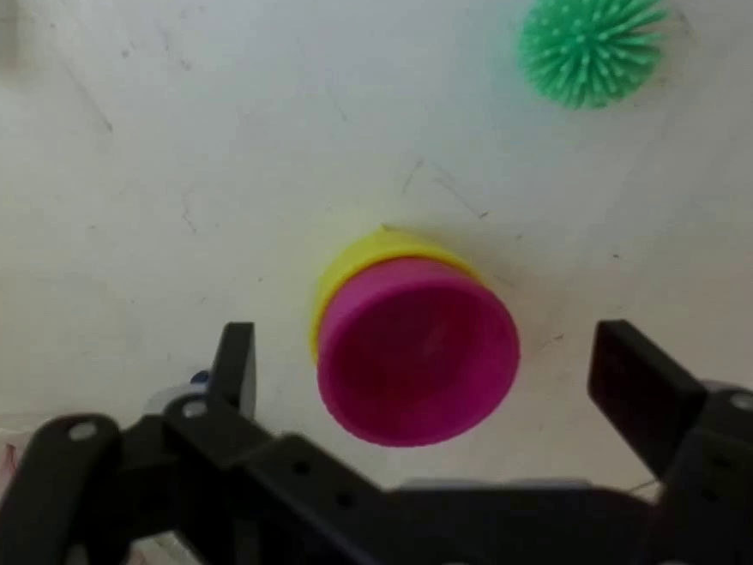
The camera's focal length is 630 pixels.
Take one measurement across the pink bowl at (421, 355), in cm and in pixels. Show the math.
Physical size: about 5.7 cm
Edge pixels: (328, 413), (478, 276)
Size in the image = sqrt((478 - 328)^2 + (413 - 276)^2) = 203 px
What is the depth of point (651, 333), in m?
0.249
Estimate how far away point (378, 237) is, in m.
0.212
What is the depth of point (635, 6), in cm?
17.2
